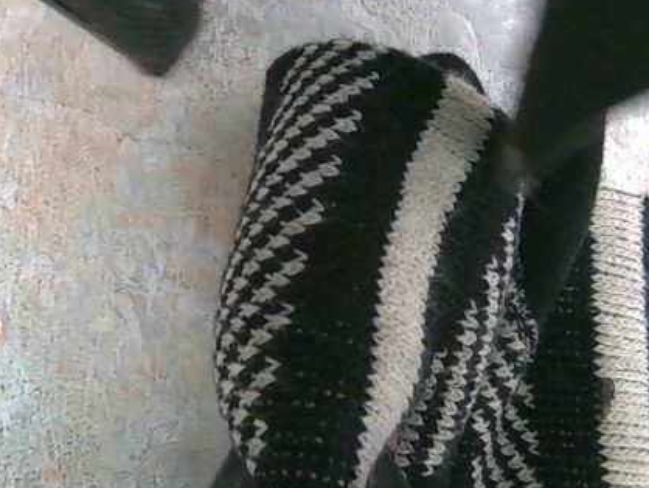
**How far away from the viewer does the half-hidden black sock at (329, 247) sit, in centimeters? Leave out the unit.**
8.5

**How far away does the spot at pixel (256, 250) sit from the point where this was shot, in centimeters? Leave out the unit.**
8.9

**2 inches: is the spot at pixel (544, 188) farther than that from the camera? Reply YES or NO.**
YES

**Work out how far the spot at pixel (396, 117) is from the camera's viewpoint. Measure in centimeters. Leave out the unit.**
9.1

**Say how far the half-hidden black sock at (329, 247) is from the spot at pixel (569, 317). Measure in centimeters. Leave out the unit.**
5.0

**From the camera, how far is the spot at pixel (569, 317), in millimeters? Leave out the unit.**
109

